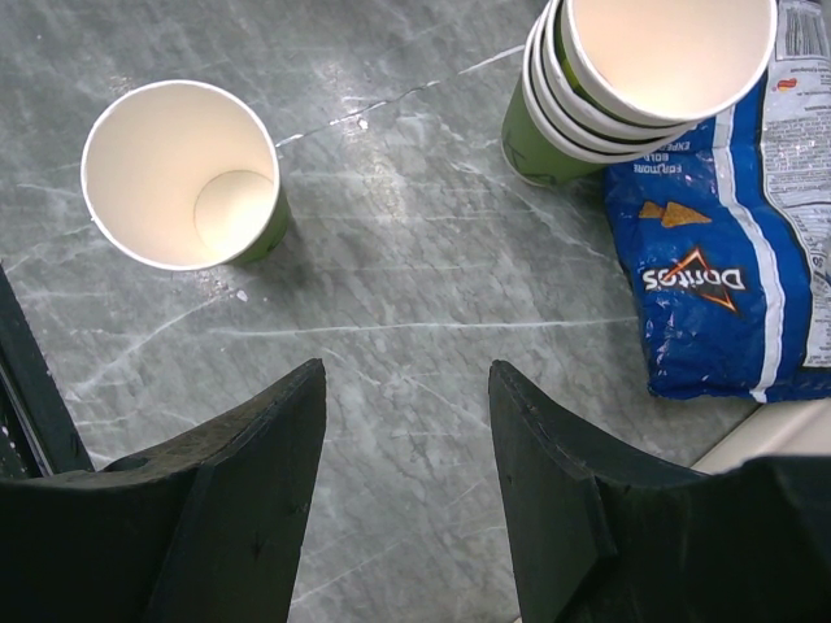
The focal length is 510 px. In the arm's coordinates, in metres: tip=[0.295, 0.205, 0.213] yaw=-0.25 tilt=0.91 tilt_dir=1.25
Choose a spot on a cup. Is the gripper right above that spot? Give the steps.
Cup: pixel (656, 61)
Going straight down, the gripper lands at: (394, 344)
Gap right in the image ≈ 0.102 m
Gap up in the image ≈ 0.119 m
Image right, in the arm's axes = (cos(yaw), sin(yaw)) = (cos(-0.25), sin(-0.25)) = (0.969, -0.247)
Image up, in the arm's axes = (-sin(yaw), cos(yaw)) = (0.247, 0.969)
Move = gap right * image right + gap up * image up = 0.102 * (0.969, -0.247) + 0.119 * (0.247, 0.969) = (0.128, 0.090) m
New position = tip + move = (0.295, 0.205) + (0.128, 0.090) = (0.423, 0.295) m
Distance to move = sqrt(0.128^2 + 0.090^2) = 0.156 m
Lined up (within 0.02 m)? 0.156 >= 0.02, so no
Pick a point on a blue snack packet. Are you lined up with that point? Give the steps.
Blue snack packet: pixel (719, 217)
Going straight down, the gripper lands at: (394, 344)
Gap right in the image ≈ 0.209 m
Gap up in the image ≈ 0.083 m
Image right, in the arm's axes = (cos(yaw), sin(yaw)) = (cos(-0.25), sin(-0.25)) = (0.969, -0.247)
Image up, in the arm's axes = (-sin(yaw), cos(yaw)) = (0.247, 0.969)
Move = gap right * image right + gap up * image up = 0.209 * (0.969, -0.247) + 0.083 * (0.247, 0.969) = (0.223, 0.029) m
New position = tip + move = (0.295, 0.205) + (0.223, 0.029) = (0.518, 0.234) m
Distance to move = sqrt(0.223^2 + 0.029^2) = 0.225 m
Lined up (within 0.02 m)? 0.225 >= 0.02, so no
